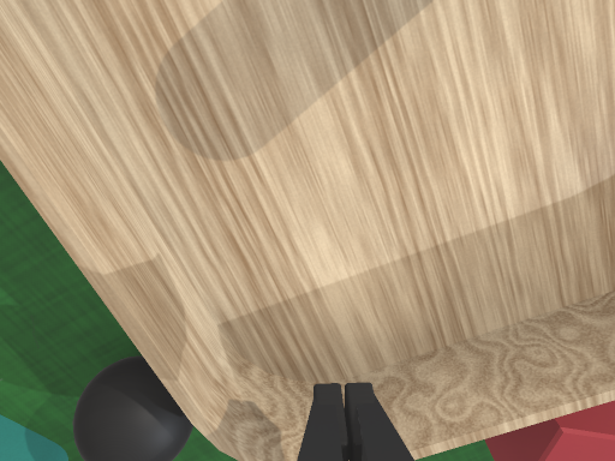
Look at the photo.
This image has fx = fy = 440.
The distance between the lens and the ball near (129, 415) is 13.7cm.
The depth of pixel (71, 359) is 16.9cm.
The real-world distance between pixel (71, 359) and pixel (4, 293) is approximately 3.4cm.
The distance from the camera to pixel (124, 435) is 13.5cm.
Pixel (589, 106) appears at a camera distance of 13.2cm.
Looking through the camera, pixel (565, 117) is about 13.3cm away.
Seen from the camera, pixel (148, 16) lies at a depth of 11.8cm.
